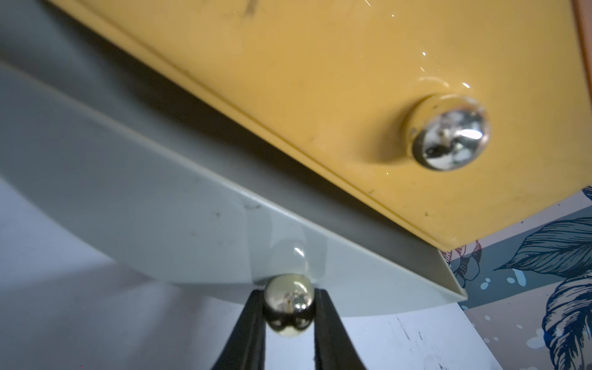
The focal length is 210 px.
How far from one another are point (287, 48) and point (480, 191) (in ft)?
0.350

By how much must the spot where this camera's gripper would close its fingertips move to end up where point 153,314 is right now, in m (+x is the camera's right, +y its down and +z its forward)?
(-0.069, 0.012, 0.008)

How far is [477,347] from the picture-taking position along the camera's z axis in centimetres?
32.2

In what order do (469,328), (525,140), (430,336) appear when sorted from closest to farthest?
(525,140) < (430,336) < (469,328)

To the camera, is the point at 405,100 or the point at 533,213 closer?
the point at 405,100

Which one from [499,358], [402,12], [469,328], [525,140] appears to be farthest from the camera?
[499,358]

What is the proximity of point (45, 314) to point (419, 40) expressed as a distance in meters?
0.159

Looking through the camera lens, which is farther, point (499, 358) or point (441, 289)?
point (499, 358)

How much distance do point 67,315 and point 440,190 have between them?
0.551 ft

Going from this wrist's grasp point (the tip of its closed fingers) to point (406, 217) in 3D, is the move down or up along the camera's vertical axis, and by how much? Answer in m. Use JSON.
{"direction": "up", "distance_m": 0.032}

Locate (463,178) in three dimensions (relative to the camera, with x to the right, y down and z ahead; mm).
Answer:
(75, -1, 90)

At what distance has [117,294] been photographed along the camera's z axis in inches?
3.88

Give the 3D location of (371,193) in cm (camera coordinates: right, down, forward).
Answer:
(3.5, 0.5, 9.3)

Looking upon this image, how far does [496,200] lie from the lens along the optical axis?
10.3 centimetres

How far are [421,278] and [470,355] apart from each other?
32.7cm

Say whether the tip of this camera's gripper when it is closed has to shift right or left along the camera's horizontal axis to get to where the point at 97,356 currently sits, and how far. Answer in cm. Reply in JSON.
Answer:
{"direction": "left", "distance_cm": 8.0}

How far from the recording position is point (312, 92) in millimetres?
60

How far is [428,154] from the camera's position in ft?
0.203

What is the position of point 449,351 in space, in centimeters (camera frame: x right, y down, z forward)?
(20.1, 20.4, 26.4)

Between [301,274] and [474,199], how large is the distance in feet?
0.300

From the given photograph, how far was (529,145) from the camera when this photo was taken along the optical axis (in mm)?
81

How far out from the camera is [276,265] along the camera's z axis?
0.270 feet

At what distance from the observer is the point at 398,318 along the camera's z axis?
233 mm

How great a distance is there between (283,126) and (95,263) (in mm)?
111

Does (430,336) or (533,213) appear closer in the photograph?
(533,213)

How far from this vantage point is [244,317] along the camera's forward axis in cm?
7.5

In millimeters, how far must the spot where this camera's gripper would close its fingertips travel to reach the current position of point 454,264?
496
